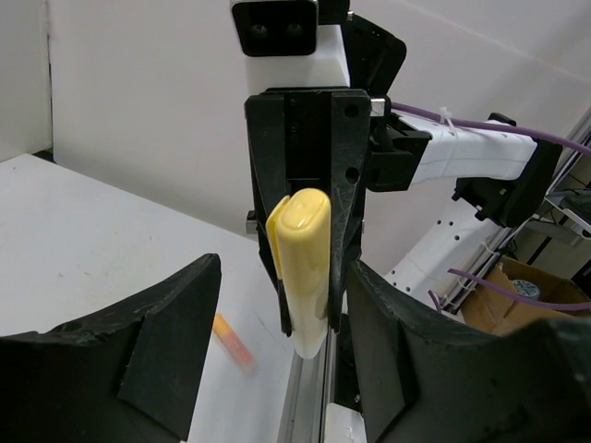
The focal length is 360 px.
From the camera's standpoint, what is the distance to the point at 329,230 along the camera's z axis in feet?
0.434

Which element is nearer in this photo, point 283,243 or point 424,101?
point 283,243

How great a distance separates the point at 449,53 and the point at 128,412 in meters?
0.727

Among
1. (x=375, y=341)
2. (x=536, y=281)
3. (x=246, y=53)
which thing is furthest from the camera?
(x=536, y=281)

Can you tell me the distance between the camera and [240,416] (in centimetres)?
49.2

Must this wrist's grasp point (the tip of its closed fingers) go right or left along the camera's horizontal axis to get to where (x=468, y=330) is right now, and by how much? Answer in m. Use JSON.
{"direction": "right", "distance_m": 0.042}

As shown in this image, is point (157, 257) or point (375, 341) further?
point (157, 257)

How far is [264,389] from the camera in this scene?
0.541m

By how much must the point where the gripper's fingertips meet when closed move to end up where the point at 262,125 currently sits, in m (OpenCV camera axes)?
(-0.011, -0.069, 0.044)

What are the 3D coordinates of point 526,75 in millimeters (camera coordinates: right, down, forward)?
(410, -265, 635)

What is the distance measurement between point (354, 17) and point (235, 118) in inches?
22.12

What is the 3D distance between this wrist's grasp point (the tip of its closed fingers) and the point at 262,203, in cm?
5.7

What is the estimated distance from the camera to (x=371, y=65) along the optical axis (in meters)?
0.257

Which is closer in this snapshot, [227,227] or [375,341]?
[375,341]

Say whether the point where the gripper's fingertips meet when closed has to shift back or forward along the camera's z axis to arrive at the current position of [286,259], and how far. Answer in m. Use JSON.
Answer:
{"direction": "back", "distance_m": 0.022}

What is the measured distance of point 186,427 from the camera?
111 millimetres

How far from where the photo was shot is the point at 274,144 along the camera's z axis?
194 mm

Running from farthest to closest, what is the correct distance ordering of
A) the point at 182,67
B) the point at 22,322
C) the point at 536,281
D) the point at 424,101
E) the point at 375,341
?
the point at 536,281
the point at 182,67
the point at 424,101
the point at 22,322
the point at 375,341

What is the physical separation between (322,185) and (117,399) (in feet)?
0.490

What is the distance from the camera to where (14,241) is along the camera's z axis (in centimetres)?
60.2

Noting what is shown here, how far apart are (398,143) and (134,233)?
1.938ft

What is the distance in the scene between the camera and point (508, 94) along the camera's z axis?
65.5 centimetres

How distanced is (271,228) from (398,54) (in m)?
0.217

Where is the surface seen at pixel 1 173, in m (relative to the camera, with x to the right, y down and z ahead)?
(-0.599, -0.106, 0.731)

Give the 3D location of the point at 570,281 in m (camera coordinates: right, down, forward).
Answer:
(0.649, 0.133, 0.847)

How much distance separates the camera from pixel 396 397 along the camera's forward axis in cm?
7.4

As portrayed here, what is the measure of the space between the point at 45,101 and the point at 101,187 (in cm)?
22.6
